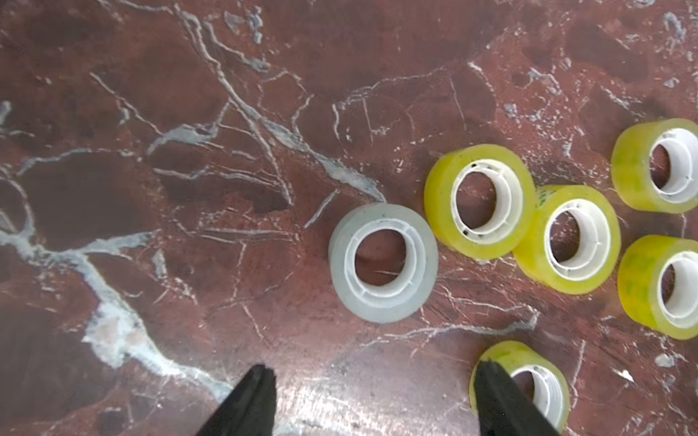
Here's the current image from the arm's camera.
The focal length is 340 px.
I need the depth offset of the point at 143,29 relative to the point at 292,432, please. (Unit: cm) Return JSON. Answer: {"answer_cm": -2.3}
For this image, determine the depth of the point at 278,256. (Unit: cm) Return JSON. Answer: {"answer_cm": 15.8}
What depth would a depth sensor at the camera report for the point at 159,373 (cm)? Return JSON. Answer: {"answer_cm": 15.7}
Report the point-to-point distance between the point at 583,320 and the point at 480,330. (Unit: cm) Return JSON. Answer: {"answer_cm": 5.9}
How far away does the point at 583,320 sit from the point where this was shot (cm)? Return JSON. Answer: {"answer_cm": 17.9}
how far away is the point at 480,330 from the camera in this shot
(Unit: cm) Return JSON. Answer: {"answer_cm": 17.3}
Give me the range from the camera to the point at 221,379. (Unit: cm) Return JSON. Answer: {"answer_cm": 16.0}
